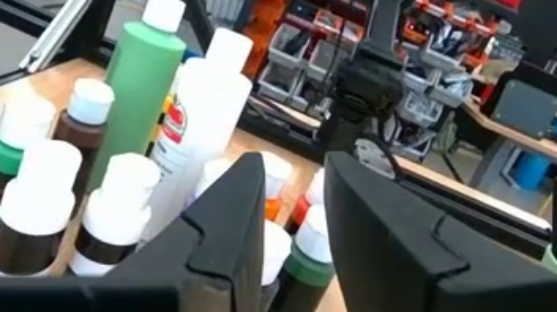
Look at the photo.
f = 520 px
The Euclidean distance from the gripper fingertips to the bottles seen at (x=130, y=161) is 17.6 cm.
